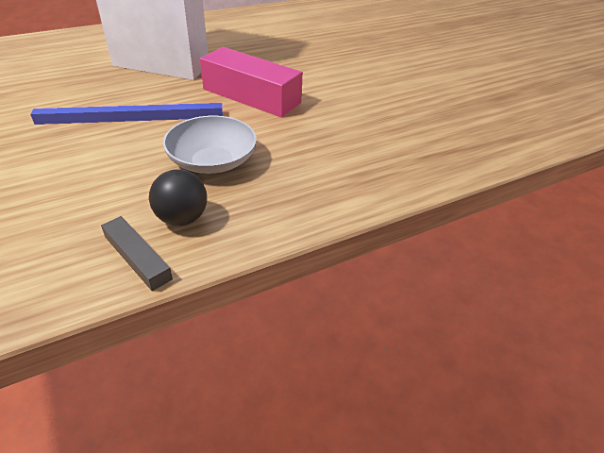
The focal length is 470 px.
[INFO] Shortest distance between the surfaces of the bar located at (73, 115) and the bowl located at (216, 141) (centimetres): 3.6 centimeters
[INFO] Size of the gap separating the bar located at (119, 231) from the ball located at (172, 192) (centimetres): 1.8 centimeters
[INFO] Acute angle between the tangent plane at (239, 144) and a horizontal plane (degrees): 33°
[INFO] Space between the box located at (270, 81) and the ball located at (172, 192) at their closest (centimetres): 15.5 centimeters
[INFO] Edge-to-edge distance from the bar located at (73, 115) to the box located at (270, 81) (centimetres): 2.7 centimeters
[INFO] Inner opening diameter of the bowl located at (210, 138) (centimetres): 7.7 centimeters
